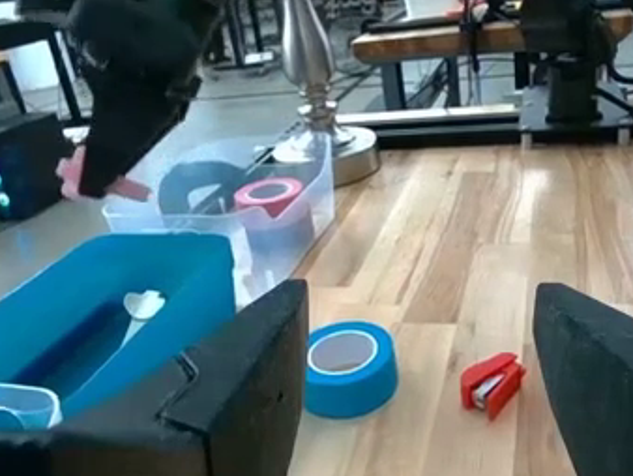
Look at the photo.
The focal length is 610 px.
Give the straight-line distance between the red stapler at (x=491, y=379) and the tool tip. Use cm. Digits only. -> 25.9
Which way is the blue tape roll from the hand, and how far along each of the hand's axes, in cm? Digits only. Count right and up and forward as positive. -> [-2.3, -15.1, +23.3]
